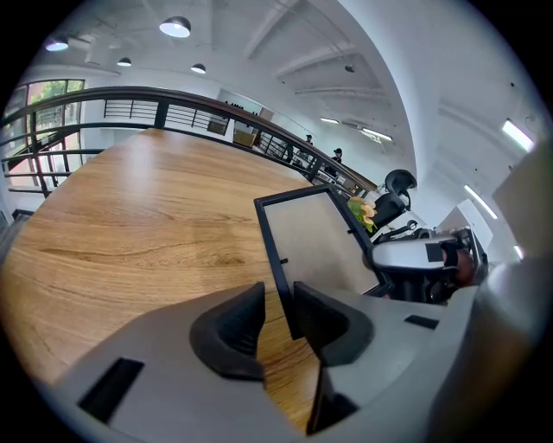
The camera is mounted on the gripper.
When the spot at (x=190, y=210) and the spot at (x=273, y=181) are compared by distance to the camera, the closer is the spot at (x=190, y=210).
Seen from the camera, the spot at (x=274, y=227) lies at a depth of fourteen centimetres.
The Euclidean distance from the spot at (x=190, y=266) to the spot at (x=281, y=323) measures thirteen centimetres.
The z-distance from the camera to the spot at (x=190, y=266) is fourteen centimetres.
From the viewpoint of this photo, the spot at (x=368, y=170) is four hundred twenty-five centimetres away.
